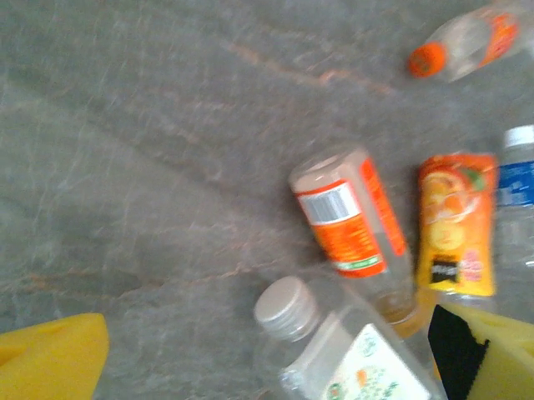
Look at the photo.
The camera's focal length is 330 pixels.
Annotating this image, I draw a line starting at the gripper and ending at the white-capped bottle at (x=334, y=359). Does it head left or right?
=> right
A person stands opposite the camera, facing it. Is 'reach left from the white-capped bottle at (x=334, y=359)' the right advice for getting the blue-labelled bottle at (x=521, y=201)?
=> yes
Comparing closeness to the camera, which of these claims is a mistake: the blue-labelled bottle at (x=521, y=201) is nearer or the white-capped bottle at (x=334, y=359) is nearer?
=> the blue-labelled bottle is nearer
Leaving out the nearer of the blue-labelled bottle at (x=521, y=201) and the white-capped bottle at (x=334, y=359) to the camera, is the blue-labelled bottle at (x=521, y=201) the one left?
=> yes
